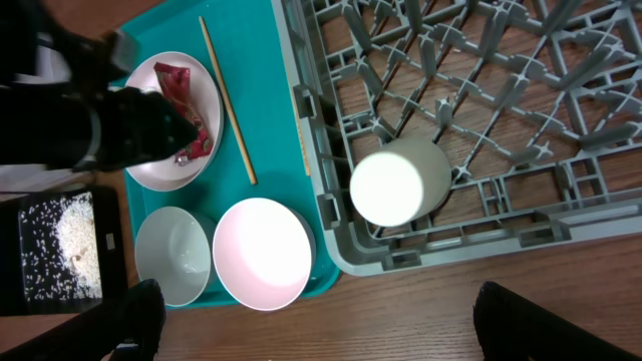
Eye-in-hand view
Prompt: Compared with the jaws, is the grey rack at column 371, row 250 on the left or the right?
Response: right

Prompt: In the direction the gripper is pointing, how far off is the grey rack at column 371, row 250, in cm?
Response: 16.7

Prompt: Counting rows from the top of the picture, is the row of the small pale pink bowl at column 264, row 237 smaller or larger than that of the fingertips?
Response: smaller

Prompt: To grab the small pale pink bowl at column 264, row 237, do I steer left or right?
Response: left

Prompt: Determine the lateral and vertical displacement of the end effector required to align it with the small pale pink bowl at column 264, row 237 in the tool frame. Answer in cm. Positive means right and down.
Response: [-6.5, 15.0]

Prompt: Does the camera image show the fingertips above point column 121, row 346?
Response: yes

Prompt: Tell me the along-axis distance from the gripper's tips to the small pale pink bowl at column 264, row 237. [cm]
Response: 24.9

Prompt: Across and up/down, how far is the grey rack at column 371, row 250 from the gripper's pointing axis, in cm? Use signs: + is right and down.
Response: [4.7, 10.8]

